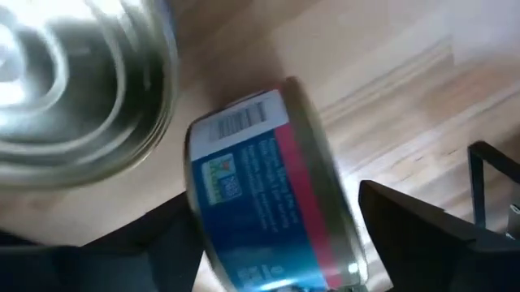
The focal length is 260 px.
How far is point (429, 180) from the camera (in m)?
0.228
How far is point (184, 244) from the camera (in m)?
0.078
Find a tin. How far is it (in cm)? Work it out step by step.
Location: (268, 195)
Edge pixels: (202, 229), (339, 181)
Apparent size = √((339 - 202)² + (229 - 181)²) = 145 px
Real size ≈ 4.2 cm
Distance from the camera = focal length × real size / apparent size = 260 × 4.2 / 145 = 7.5 cm
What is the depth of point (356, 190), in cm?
21.7
